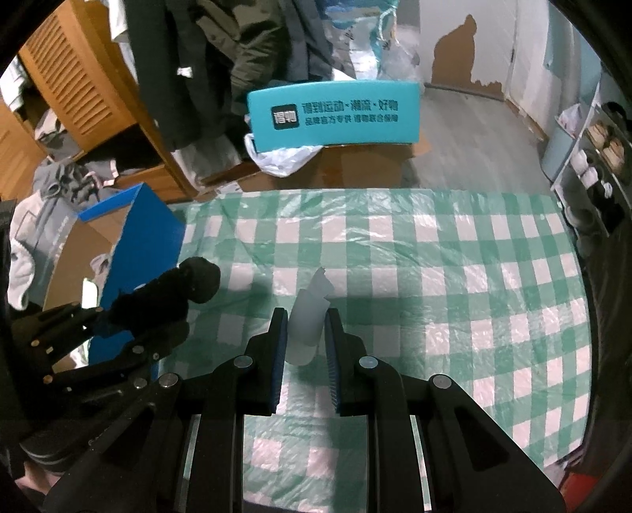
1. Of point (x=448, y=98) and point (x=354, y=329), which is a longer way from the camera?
point (x=448, y=98)
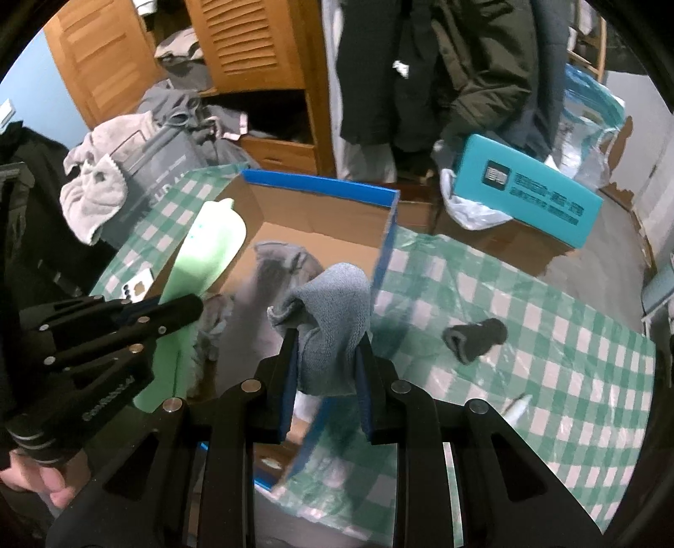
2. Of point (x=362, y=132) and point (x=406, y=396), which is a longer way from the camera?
point (x=362, y=132)
